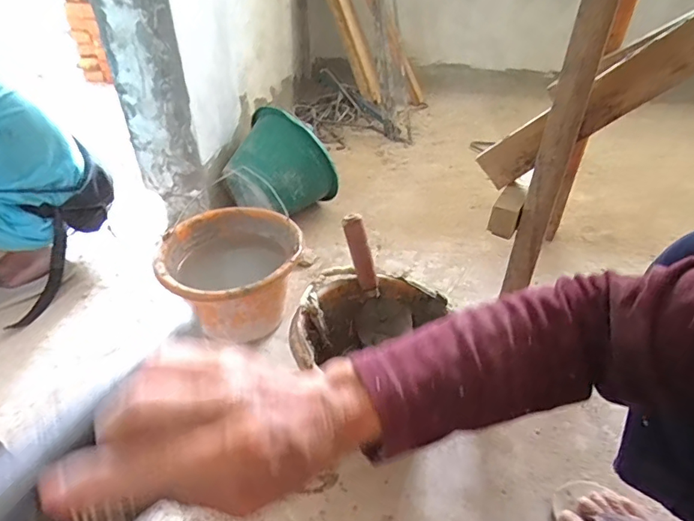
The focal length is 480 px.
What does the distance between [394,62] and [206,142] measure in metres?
0.80

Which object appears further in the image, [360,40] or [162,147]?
[360,40]

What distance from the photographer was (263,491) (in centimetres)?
25.8

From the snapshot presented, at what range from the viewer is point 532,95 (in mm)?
1958

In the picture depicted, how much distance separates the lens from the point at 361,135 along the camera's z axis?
156.2 cm

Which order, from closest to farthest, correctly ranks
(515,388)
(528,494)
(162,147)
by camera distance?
(515,388) < (528,494) < (162,147)

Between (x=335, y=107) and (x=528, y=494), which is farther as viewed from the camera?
(x=335, y=107)

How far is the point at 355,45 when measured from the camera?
1557 millimetres

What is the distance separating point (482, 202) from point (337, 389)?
1.09 meters

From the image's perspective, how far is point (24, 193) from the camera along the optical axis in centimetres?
86.4

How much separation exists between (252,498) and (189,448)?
0.186ft

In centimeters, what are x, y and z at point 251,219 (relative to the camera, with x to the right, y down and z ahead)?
(-18.2, -7.8, 93.3)

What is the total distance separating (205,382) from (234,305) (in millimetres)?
555

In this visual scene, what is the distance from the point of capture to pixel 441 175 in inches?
56.19

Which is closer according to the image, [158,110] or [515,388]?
[515,388]

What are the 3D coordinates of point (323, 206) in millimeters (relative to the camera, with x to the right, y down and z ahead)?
(-60, -138, 1240)

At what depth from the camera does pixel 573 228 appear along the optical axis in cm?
123.3

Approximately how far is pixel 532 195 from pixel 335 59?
124.4cm

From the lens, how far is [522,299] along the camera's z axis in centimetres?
35.5

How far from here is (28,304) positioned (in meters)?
0.95

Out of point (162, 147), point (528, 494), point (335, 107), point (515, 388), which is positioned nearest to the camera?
point (515, 388)

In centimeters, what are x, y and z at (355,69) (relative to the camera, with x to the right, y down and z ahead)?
(3.2, -64.0, 161.1)

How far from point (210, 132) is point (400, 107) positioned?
30.07 inches
